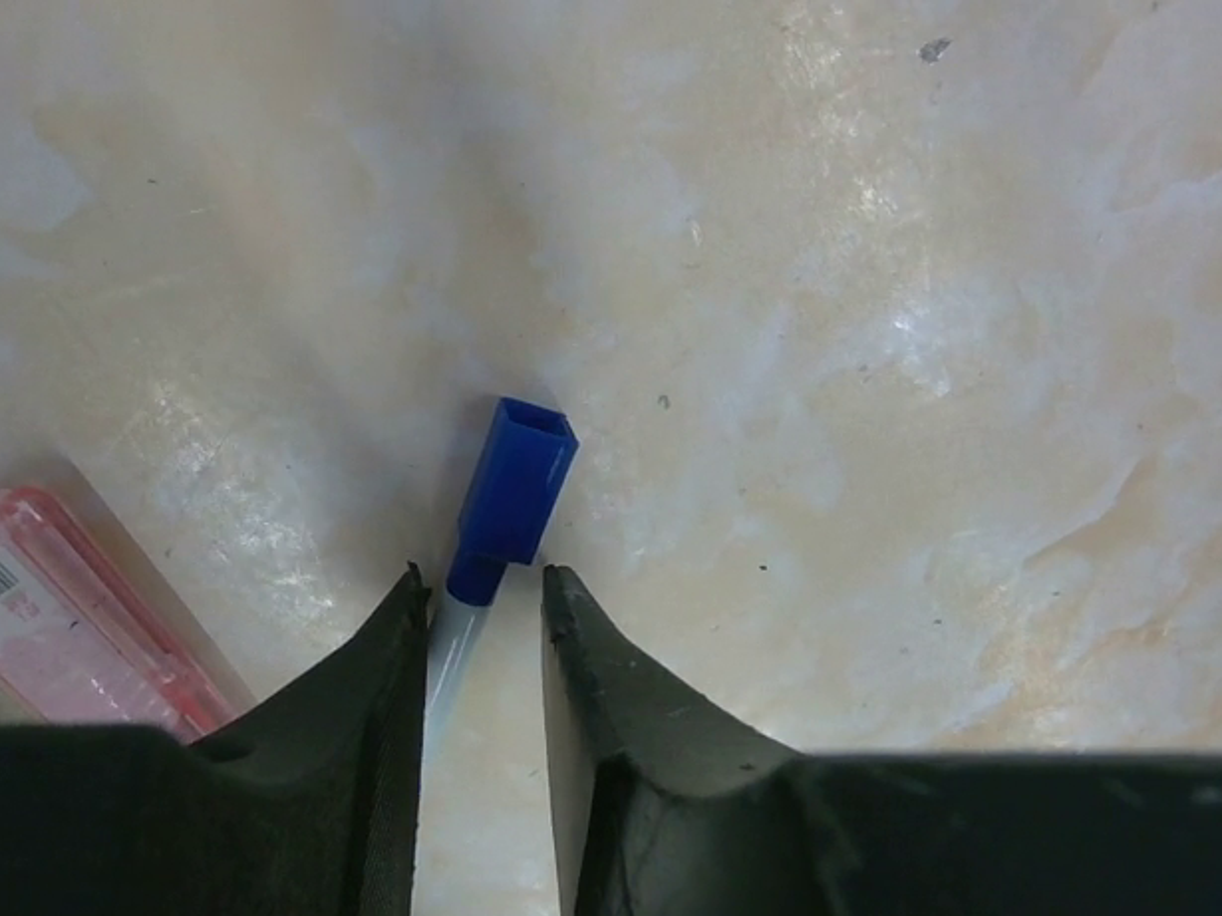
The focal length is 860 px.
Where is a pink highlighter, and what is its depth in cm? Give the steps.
Position in the image: (16, 591)
Edge pixels: (7, 691), (128, 585)
Size in pixels = √((128 - 7)² + (691 - 585)²) = 161 px
Physical size ≈ 2.5 cm
Depth = focal length × physical size / size in pixels = 860 × 2.5 / 161 = 13.4 cm
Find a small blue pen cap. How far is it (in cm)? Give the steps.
Position in the image: (509, 497)
Edge pixels: (476, 605), (543, 407)
Size in pixels = √((543 - 476)² + (605 - 407)²) = 209 px
Physical size ≈ 3.5 cm
Depth = focal length × physical size / size in pixels = 860 × 3.5 / 209 = 14.4 cm
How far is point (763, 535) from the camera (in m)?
0.15
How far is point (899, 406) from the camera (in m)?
0.14
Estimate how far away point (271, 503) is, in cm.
14.5
